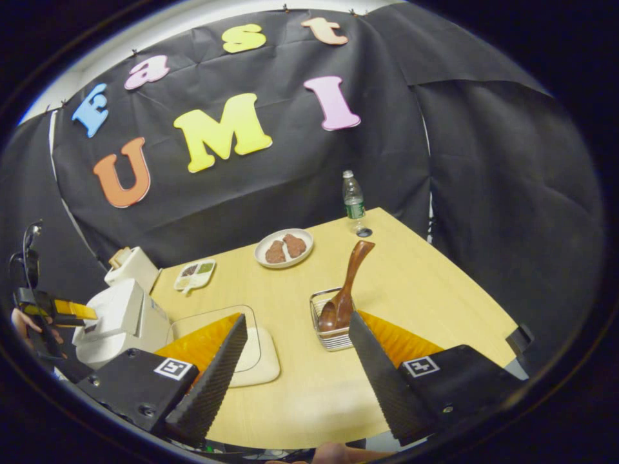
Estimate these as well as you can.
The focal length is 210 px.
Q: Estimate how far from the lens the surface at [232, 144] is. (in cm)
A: It's about 73 cm away.
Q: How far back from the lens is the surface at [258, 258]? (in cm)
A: About 66 cm from the camera.
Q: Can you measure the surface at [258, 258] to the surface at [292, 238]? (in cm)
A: I'd say 14 cm.
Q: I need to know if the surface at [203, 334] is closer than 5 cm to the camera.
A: No
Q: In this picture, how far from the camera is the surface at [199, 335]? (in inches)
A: About 4 in from the camera.
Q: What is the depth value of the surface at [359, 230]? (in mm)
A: Estimated at 699 mm.
